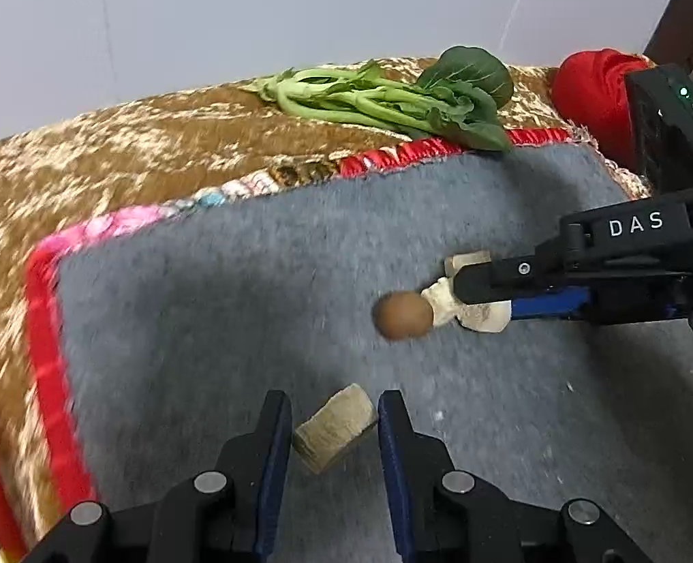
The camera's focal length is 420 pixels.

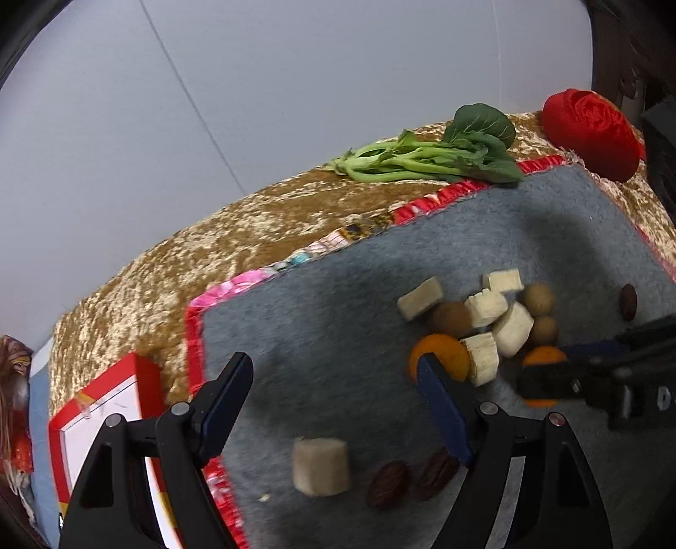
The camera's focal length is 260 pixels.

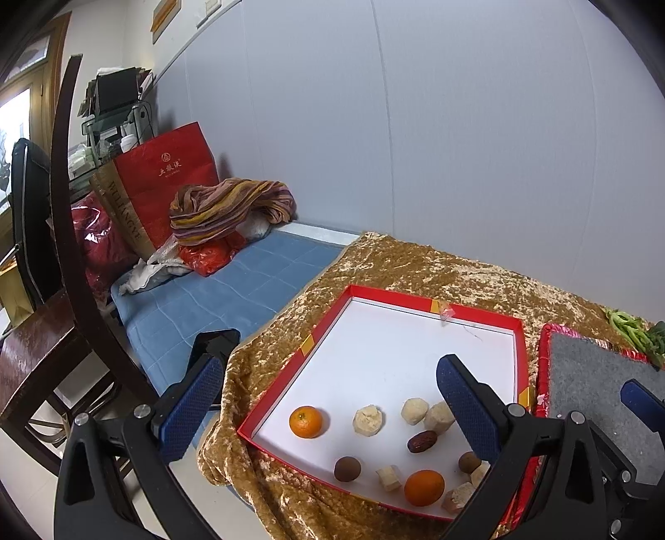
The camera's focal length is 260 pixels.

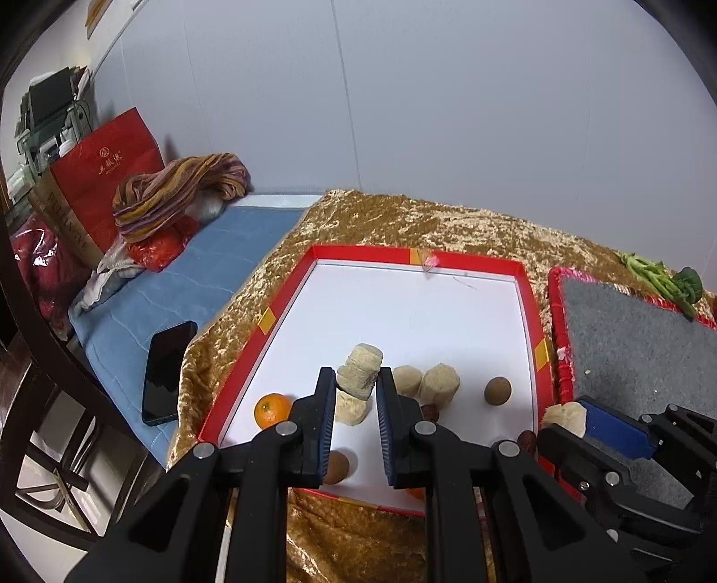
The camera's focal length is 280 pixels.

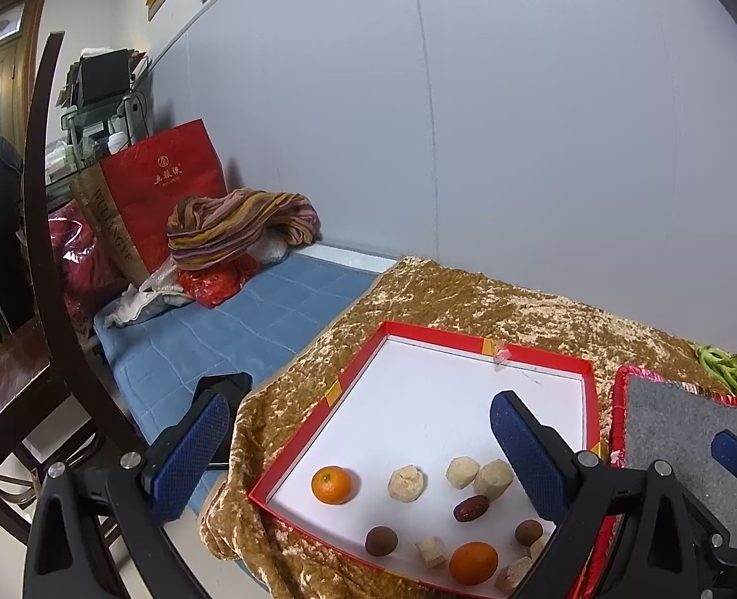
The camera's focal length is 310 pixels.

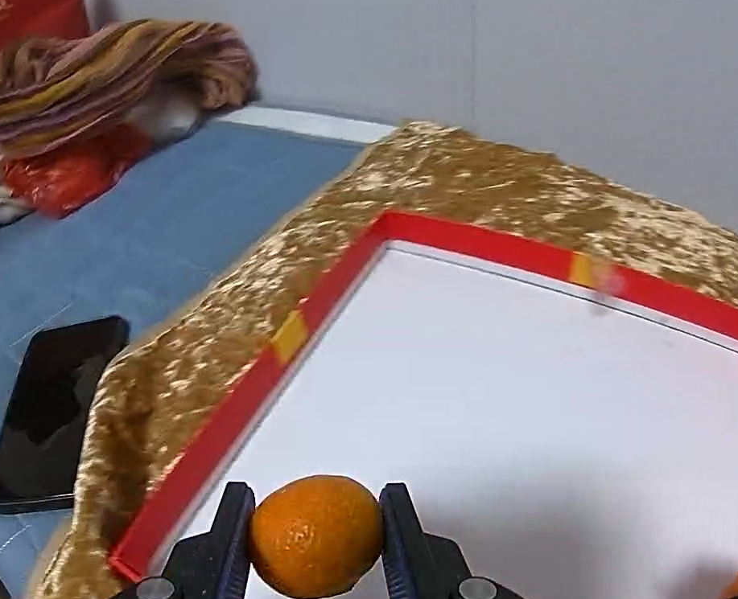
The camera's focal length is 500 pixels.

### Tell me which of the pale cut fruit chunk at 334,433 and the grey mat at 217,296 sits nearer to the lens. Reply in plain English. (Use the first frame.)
Comparing the pale cut fruit chunk at 334,433 with the grey mat at 217,296, the nearer to the camera is the pale cut fruit chunk.

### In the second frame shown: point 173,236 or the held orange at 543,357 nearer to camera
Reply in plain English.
In the depth comparison of point 173,236 and the held orange at 543,357, the closer one is the held orange at 543,357.

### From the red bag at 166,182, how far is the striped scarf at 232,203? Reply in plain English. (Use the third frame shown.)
The red bag at 166,182 and the striped scarf at 232,203 sit about 227 millimeters from each other.

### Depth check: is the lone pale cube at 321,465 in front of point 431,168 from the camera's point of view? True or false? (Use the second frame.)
True.

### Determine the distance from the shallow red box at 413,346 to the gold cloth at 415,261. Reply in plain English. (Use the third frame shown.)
distance from the shallow red box at 413,346 to the gold cloth at 415,261 is roughly 187 millimeters

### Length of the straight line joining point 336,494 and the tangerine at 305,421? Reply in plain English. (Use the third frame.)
As the crow flies, point 336,494 to the tangerine at 305,421 is 77 millimeters.

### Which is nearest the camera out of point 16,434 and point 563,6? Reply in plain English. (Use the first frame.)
In the comparison between point 16,434 and point 563,6, the closer to the camera is point 16,434.

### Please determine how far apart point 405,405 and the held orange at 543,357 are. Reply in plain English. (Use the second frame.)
distance from point 405,405 to the held orange at 543,357 is roughly 80 millimeters

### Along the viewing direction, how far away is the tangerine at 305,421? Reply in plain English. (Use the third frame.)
Relative to the camera, the tangerine at 305,421 sits at a depth of 210 millimeters.

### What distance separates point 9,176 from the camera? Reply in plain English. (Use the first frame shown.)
The range from the camera to point 9,176 is 196 millimeters.

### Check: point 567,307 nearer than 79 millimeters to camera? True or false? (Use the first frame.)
False.

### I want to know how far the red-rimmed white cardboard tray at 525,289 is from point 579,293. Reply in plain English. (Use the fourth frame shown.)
The distance separating the red-rimmed white cardboard tray at 525,289 and point 579,293 is roughly 86 millimeters.

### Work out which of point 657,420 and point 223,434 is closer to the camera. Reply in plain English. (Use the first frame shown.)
In the depth comparison of point 657,420 and point 223,434, the closer one is point 223,434.

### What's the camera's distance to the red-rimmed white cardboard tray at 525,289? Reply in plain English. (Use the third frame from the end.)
The red-rimmed white cardboard tray at 525,289 sits 256 millimeters from the camera.

